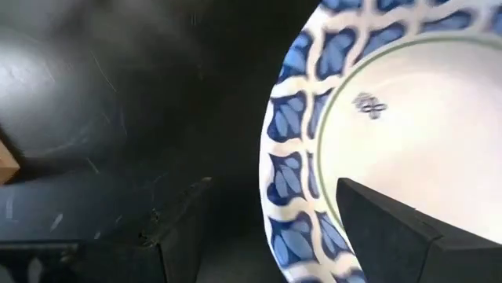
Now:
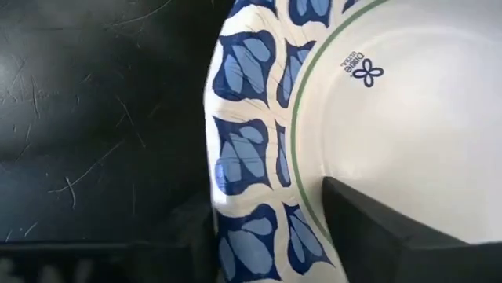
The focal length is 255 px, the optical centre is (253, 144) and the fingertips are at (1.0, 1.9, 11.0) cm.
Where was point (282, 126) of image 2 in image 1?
[311, 153]
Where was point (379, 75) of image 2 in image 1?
[382, 110]
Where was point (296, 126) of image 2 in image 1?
[320, 150]
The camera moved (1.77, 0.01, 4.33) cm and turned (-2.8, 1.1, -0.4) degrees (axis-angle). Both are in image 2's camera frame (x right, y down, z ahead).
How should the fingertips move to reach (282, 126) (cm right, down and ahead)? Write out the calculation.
In image 1: (311, 153)
Lens distortion: small
Without the rotation = (311, 153) rotated by (2.8, -1.1, 0.4) degrees = (306, 141)
Parallax in x = 306 - 282 = 24 px
Pixels from centre = 306 - 253 = 53 px
Depth = (focal length × move right - pixels from centre × move ahead) / parallax = (255 × 1.77 - 53 × 4.33) / 24 = (451.35 - 229.49) / 24 = 221.86 / 24 = 9.2 cm
Right of the camera = (x - centre x) × depth / focal length = (282 - 253) × 9.2 / 255 = 1.0 cm
Down from the camera = (y - centre y) × depth / focal length = (126 - 144) × 9.2 / 255 = -0.6 cm
Offset = (right, down, depth) - fingertips = (1.0, -0.6, 9.2) - (1.0, 1.9, 11.0) = (0.0, -2.5, -1.8) cm
Between the fingers? no
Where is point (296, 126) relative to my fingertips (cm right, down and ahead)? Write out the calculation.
In image 1: (320, 150)
Lens distortion: small
Without the rotation = (320, 150) rotated by (2.8, -1.1, 0.4) degrees = (315, 138)
Parallax in x = 315 - 296 = 19 px
Pixels from centre = 315 - 253 = 62 px
Depth = (focal length × move right - pixels from centre × move ahead) / parallax = (255 × 1.77 - 62 × 4.33) / 19 = (451.35 - 268.46) / 19 = 182.89 / 19 = 9.6 cm
Right of the camera = (x - centre x) × depth / focal length = (296 - 253) × 9.6 / 255 = 1.6 cm
Down from the camera = (y - centre y) × depth / focal length = (126 - 144) × 9.6 / 255 = -0.7 cm
Offset = (right, down, depth) - fingertips = (1.6, -0.7, 9.6) - (1.0, 1.9, 11.0) = (0.6, -2.6, -1.4) cm
Between the fingers? no
